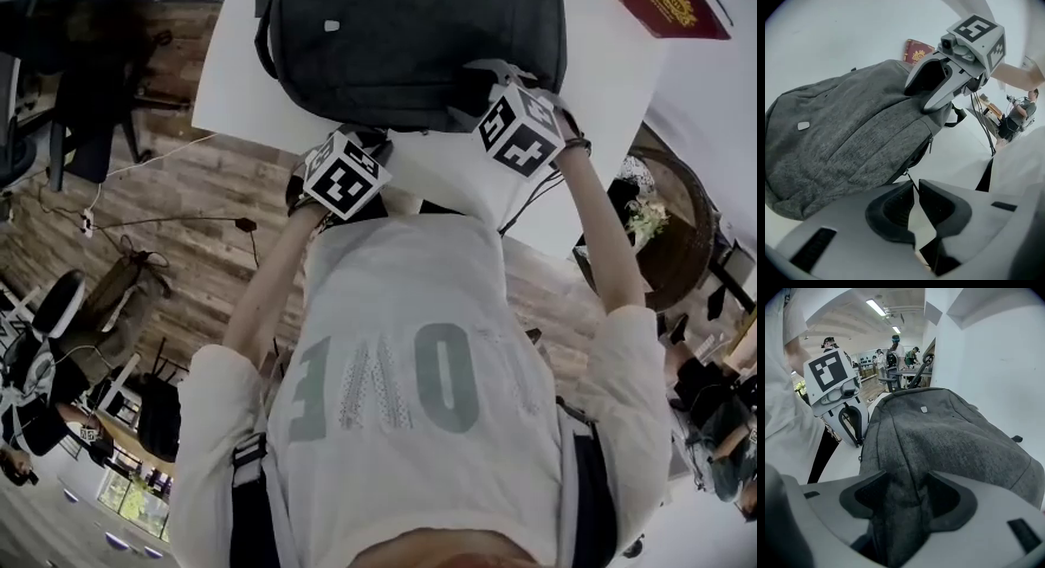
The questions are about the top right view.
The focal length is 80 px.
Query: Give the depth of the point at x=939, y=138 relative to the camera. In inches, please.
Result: About 7.3 inches
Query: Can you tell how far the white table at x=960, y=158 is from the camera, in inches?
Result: About 6.3 inches
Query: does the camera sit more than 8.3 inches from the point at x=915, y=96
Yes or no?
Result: No
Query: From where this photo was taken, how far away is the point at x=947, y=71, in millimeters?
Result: About 112 millimeters
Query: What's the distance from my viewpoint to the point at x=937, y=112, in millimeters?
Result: About 136 millimeters
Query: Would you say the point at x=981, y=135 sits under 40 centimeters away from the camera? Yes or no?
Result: Yes
